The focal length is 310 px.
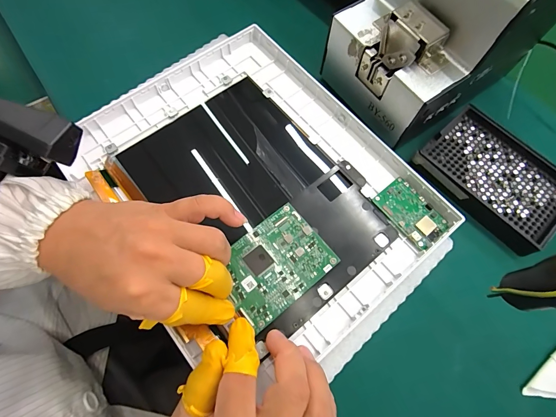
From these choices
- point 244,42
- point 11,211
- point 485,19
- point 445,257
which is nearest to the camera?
point 11,211

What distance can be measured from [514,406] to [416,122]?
0.827ft

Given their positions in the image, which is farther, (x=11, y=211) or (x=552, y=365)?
(x=552, y=365)

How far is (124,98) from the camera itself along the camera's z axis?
1.023 ft

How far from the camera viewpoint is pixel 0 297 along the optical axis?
0.405 metres

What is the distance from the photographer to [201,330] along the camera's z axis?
244 mm

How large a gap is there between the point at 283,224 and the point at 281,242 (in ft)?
0.055

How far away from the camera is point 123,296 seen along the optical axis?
0.176 metres

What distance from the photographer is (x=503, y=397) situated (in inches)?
9.87

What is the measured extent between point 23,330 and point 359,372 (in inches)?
13.02

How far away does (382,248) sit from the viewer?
273mm

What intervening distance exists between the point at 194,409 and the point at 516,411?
256 millimetres

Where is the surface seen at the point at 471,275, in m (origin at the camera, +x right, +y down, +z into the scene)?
(0.175, 0.060, 0.277)

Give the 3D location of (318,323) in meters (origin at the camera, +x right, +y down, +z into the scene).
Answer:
(0.034, 0.094, 0.251)

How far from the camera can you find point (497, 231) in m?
0.291

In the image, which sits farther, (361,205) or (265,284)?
(361,205)

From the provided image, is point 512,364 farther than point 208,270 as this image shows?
Yes

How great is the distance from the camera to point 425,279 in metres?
0.279

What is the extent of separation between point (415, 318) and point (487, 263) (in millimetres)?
85

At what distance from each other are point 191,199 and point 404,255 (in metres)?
0.190

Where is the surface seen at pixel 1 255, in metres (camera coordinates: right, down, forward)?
(-0.173, 0.029, 0.192)

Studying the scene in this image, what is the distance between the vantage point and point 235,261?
259 millimetres

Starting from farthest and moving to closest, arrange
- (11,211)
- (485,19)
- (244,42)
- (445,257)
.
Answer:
1. (244,42)
2. (445,257)
3. (485,19)
4. (11,211)
